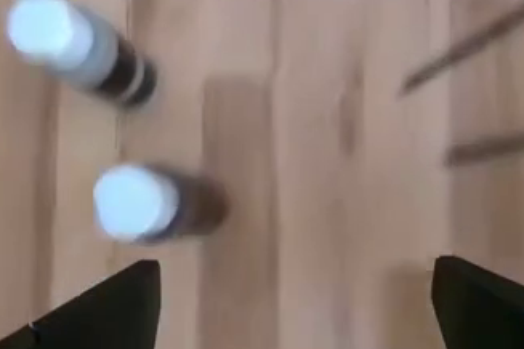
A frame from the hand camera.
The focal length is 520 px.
<question>How far do I need to slide sideways to line up with the small white-capped paint bottle at (63, 37)?
[A] left 9 cm
[B] right 9 cm</question>
<answer>A</answer>
<question>remaining gripper advance to the small white-capped paint bottle at (63, 37)?
[A] 22 cm
[B] 12 cm</question>
<answer>B</answer>
